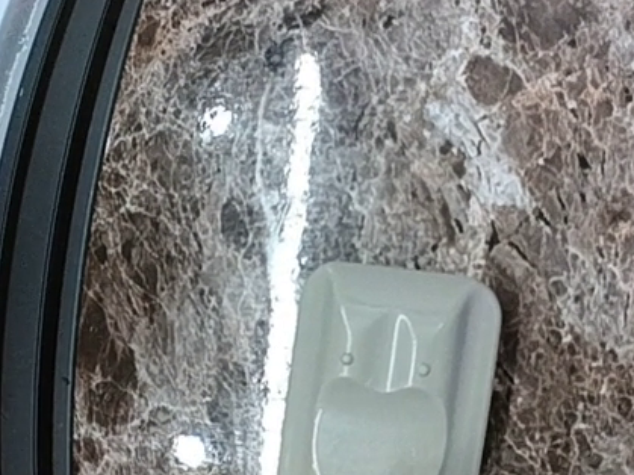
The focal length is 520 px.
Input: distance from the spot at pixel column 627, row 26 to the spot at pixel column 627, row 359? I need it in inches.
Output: 4.0
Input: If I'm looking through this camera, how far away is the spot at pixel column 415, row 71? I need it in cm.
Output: 14.7
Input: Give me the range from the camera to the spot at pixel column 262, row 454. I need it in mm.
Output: 136
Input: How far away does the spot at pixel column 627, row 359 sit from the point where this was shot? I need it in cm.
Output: 11.5
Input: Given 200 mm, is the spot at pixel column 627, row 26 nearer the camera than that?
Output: yes
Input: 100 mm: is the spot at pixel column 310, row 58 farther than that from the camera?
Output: yes
